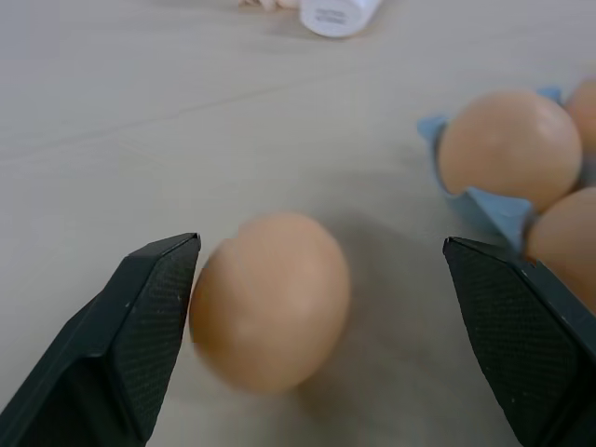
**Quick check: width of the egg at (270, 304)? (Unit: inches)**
1.7 in

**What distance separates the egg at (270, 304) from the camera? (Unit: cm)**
8.2 cm

